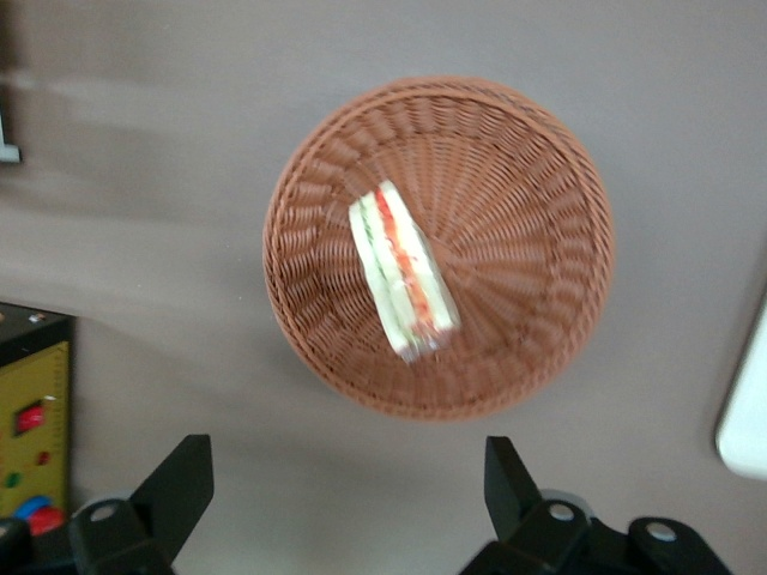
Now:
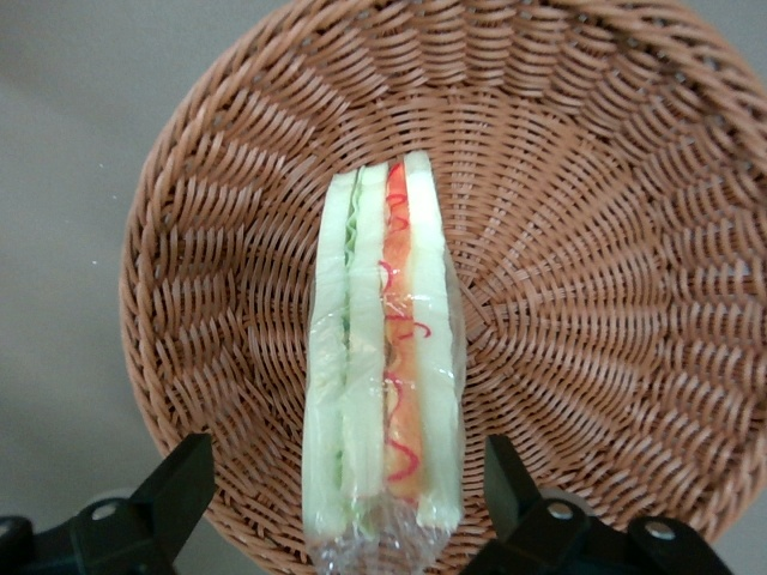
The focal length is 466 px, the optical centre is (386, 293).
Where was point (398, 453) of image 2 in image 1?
[418, 307]
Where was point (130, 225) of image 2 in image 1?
[265, 264]
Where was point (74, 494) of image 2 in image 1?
[270, 428]
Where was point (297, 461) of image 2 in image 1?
[383, 361]
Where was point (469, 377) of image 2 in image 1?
[456, 284]
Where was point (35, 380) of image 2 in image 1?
[230, 372]
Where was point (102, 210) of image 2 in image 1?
[236, 268]
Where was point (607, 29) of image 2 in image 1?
[448, 97]
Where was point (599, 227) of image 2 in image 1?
[491, 181]
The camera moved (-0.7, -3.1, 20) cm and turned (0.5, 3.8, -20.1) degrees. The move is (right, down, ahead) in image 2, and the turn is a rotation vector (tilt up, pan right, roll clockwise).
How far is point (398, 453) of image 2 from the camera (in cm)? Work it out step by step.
Same point in image 1: (418, 307)
Lens distortion: small
Corrected for the turn = (418, 307) rotated by (-0.5, -3.8, 20.1) degrees = (380, 316)
Parallax in y = 316 − 453 = -137 px
Pixels from centre = 316 − 293 = 23 px
Depth = (focal length × move down − pixels from centre × move ahead) / parallax = (466 × (-3.1) − 23 × 20) / (-137) = (-1444.6 − 460) / (-137) = -1904.6 / (-137) = 13.9 cm
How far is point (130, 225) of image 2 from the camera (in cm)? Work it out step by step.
Same point in image 1: (265, 264)
Lens distortion: small
Corrected for the turn = (265, 264) rotated by (-0.5, -3.8, 20.1) degrees = (249, 222)
Parallax in x = 249 − 130 = 119 px
Pixels from centre = 249 − 386 = -137 px
Depth = (focal length × move right − pixels from centre × move ahead) / parallax = (466 × (-0.7) − (-137) × 20) / 119 = (-326.2 − (-2740)) / 119 = 2413.8 / 119 = 20.3 cm
